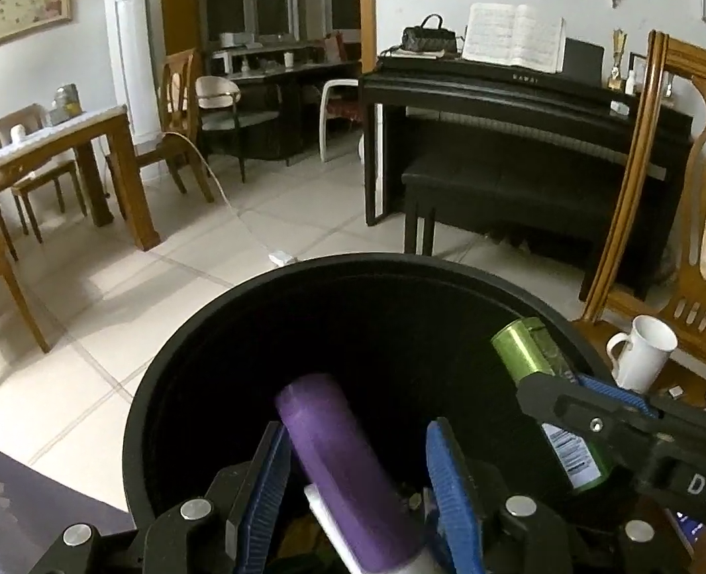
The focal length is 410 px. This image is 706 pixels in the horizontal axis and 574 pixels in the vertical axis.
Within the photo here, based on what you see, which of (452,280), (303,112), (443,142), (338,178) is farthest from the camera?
(303,112)

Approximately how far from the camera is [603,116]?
1122 millimetres

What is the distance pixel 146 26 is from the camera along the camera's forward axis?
243.4cm

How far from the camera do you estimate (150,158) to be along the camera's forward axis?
2043 mm

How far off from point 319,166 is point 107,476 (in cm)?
240.3

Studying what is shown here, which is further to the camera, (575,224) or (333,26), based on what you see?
(333,26)

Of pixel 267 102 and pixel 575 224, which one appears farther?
pixel 267 102

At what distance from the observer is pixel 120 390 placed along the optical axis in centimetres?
114.7

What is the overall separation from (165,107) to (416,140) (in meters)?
1.641

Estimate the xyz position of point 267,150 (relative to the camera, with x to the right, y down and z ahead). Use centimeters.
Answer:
(-64.3, -104.2, 293.3)

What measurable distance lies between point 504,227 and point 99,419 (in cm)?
179.4

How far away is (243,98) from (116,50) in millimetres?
1233

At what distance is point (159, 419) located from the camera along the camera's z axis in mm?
191

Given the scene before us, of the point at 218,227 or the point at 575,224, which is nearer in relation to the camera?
the point at 575,224

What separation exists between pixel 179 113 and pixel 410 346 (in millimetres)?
2453

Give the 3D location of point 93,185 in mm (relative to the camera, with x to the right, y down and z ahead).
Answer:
(-1635, -687, 2163)

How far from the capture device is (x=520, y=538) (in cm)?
6.4

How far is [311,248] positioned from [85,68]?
266.7cm

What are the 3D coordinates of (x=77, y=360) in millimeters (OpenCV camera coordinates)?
(-1038, 245, 1266)

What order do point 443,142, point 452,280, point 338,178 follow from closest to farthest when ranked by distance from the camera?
point 452,280 < point 443,142 < point 338,178

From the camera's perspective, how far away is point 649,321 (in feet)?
1.605

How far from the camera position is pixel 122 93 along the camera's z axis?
262.6 cm

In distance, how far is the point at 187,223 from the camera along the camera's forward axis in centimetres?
215.1
